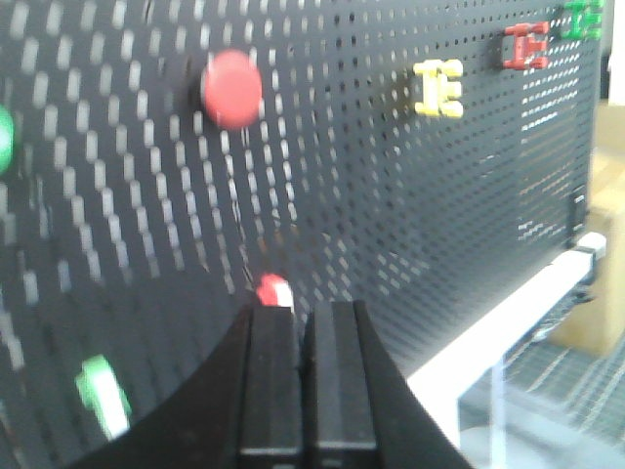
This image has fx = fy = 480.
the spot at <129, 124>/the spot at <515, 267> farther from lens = The spot at <515, 267>
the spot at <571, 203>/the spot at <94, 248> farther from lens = The spot at <571, 203>
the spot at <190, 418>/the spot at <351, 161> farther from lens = The spot at <351, 161>
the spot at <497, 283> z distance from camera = 615 mm
